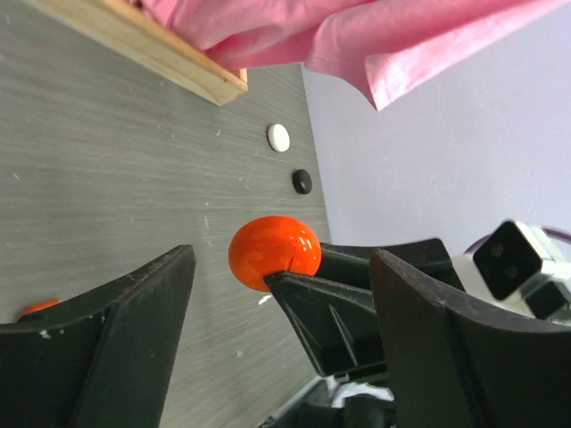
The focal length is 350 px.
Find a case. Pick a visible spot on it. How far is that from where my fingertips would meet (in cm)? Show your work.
Where the fingertips would meet: at (280, 255), depth ≈ 14.9 cm
Case: at (275, 251), depth ≈ 17.3 cm
Ahead = object depth − fingertip depth = 17.3 − 14.9 = 2.4 cm
Right of the fingertips ≈ -0.3 cm
Down from the fingertips ≈ 0.1 cm
Distance = √(ahead² + right² + down²) = √(2.4² + (-0.3)² + 0.1²) = 2.4 cm
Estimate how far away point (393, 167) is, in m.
0.74
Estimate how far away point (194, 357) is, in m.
0.38
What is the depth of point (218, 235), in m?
0.45
